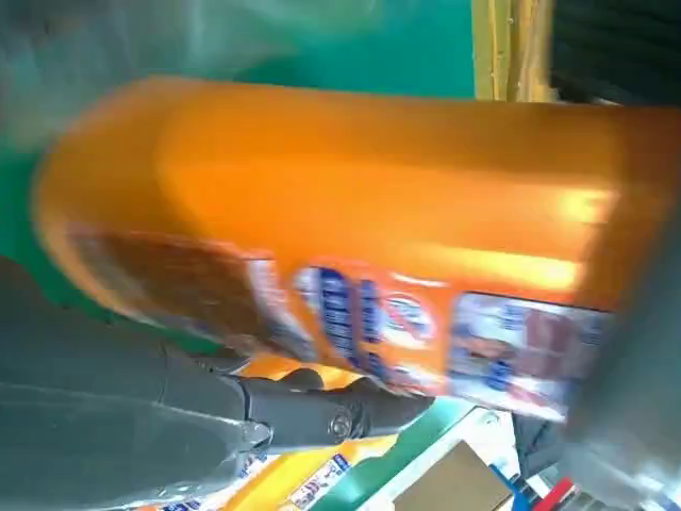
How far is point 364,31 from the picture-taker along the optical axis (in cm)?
24.3

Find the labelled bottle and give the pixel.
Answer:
(337, 203)

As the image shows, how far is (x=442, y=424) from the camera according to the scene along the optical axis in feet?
2.44

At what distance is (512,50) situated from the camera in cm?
32.2

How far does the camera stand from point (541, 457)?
0.93 meters

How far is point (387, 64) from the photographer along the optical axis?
26.7 cm

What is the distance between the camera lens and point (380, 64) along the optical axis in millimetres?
263

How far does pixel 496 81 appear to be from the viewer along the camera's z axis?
1.089ft

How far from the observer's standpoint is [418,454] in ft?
2.53
